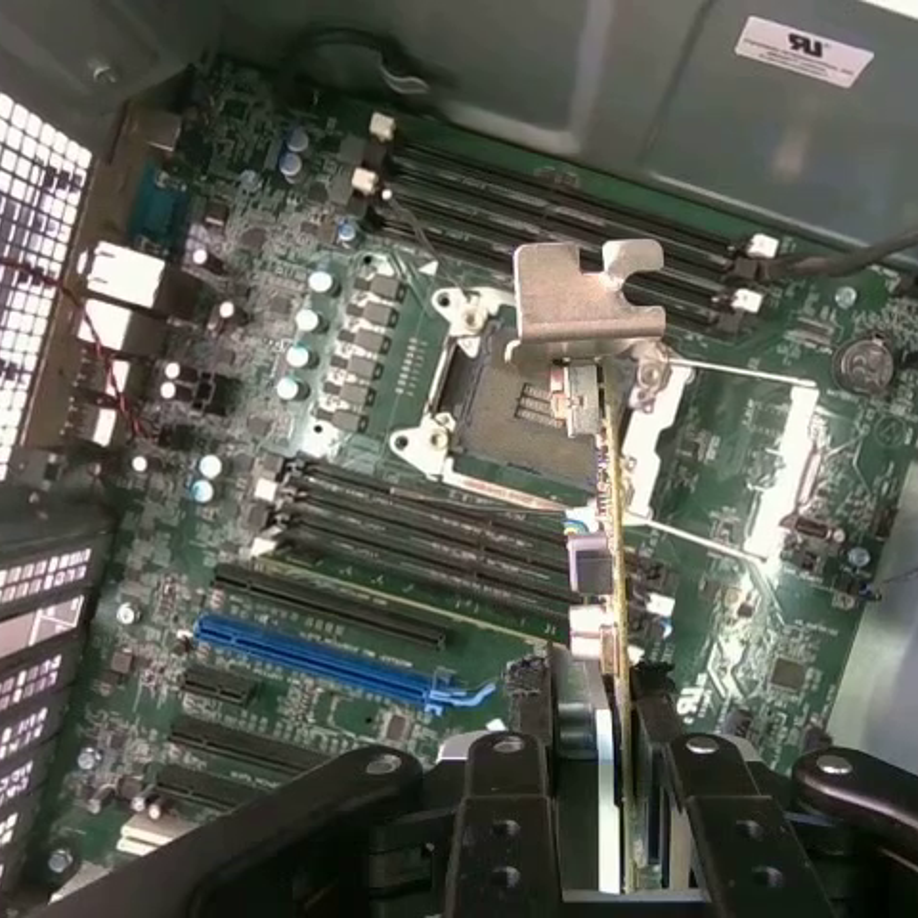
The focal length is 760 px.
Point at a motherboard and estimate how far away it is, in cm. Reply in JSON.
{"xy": [350, 488], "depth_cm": 28.3}
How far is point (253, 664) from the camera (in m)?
0.287
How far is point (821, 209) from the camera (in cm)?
26.2
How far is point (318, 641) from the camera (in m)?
0.286
